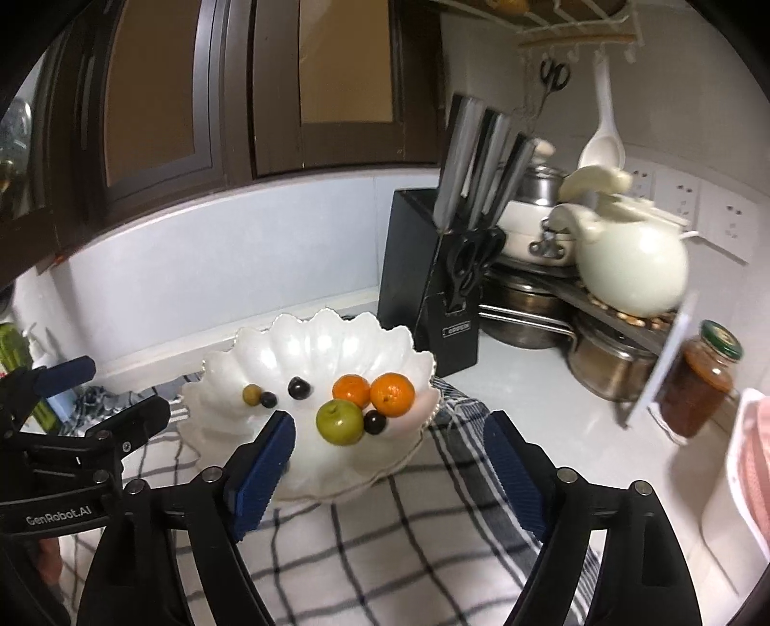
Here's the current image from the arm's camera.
The width of the orange at x=391, y=390 is 4.5 centimeters.
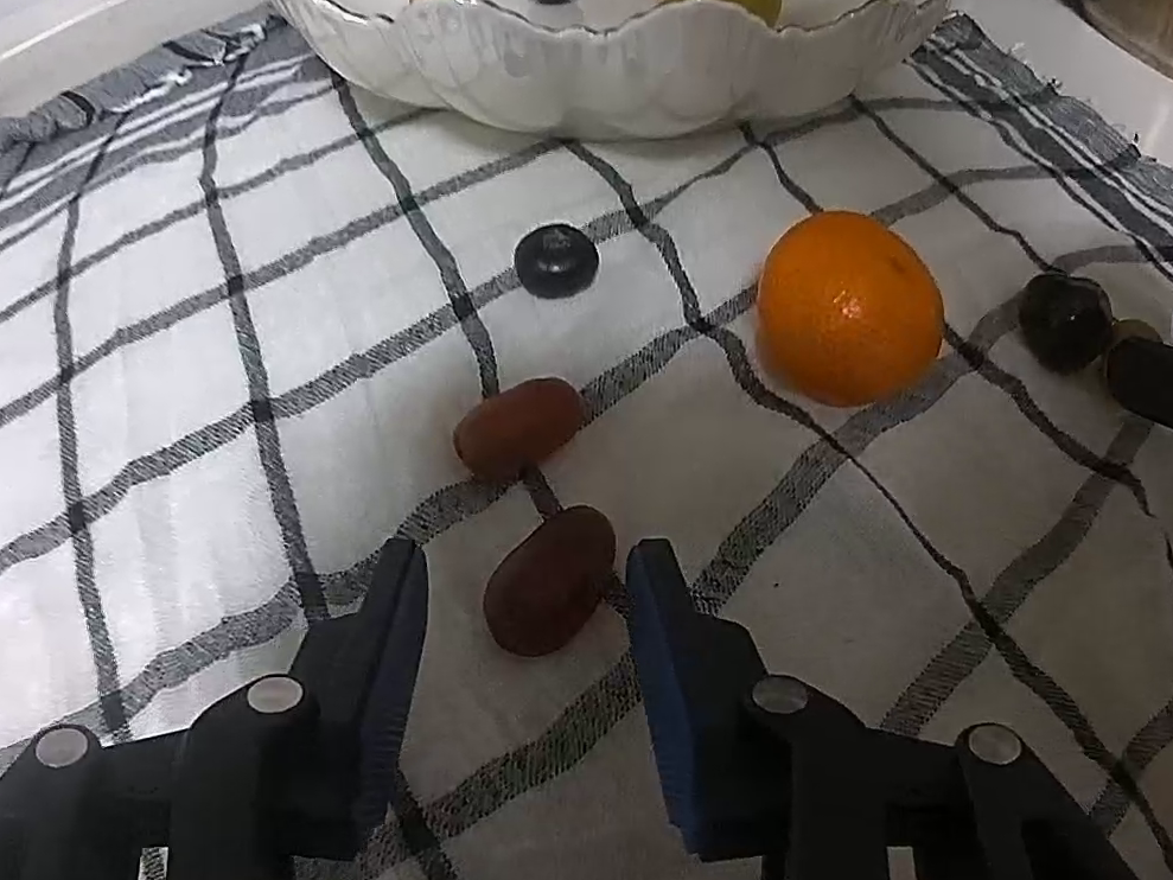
The width of the dark round fruit at x=556, y=260 is 2.2 centimeters.
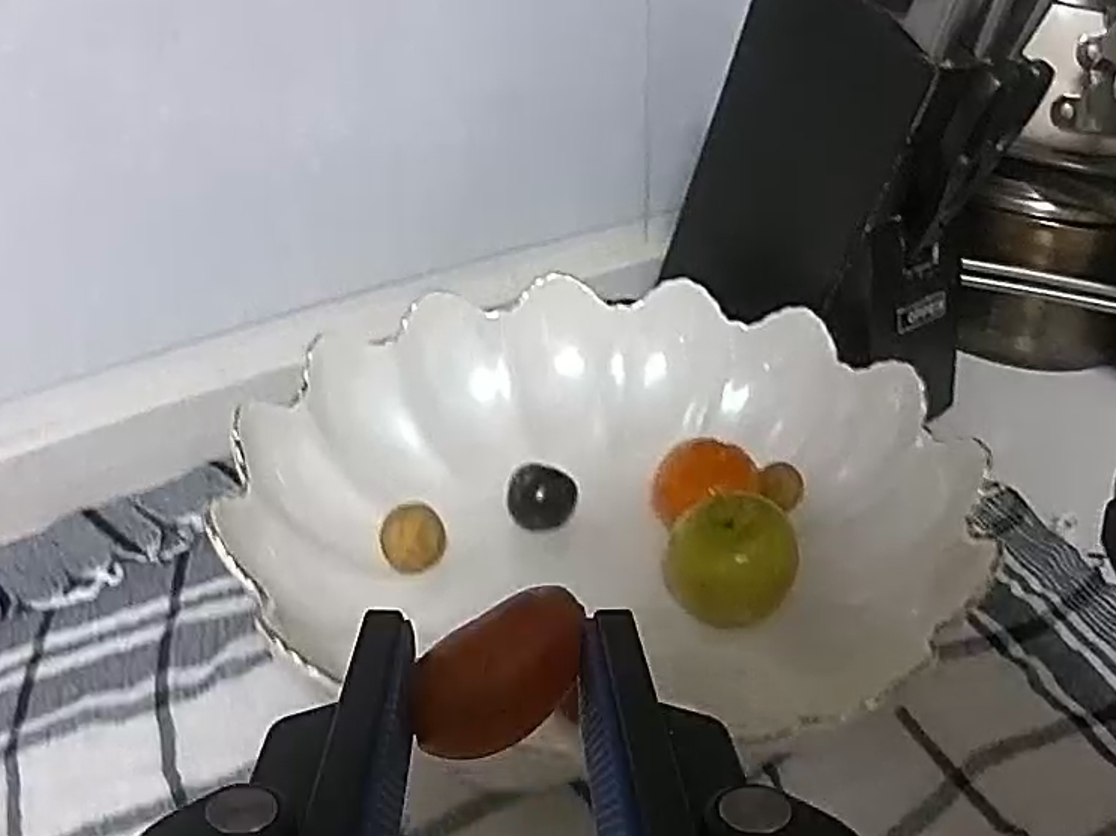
The width of the green apple at x=735, y=544 is 4.9 centimeters.
